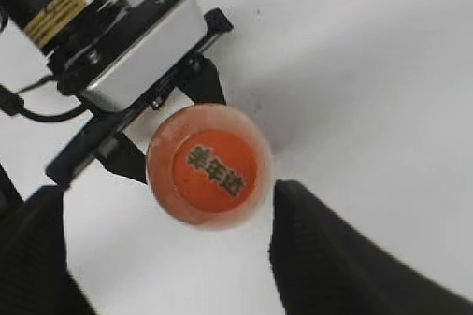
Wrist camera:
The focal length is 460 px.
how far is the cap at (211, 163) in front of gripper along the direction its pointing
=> Around 4.1 cm to go.
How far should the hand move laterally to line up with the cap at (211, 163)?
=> About 1.5 cm to the right, I think.
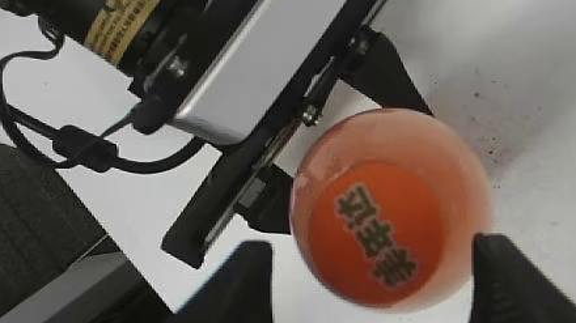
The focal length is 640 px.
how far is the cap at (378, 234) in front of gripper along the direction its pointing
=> Around 1.3 cm to go.
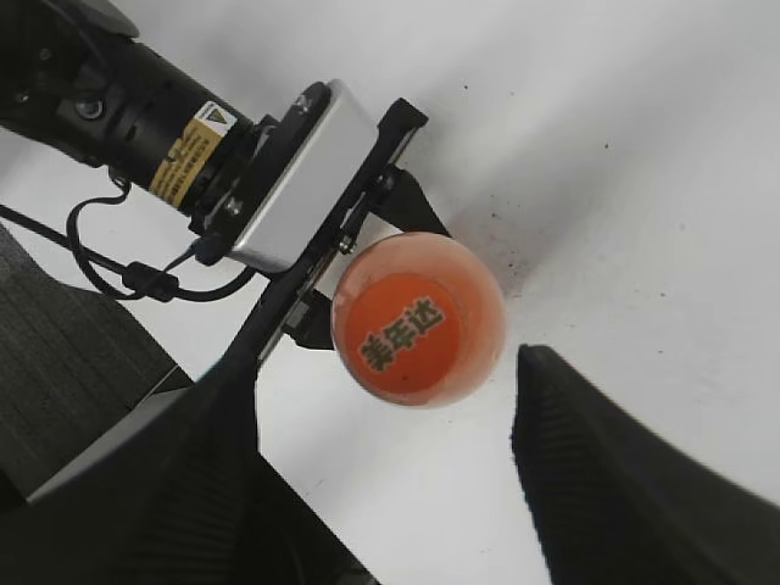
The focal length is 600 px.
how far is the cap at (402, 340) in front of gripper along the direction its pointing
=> Around 2.7 cm to go.
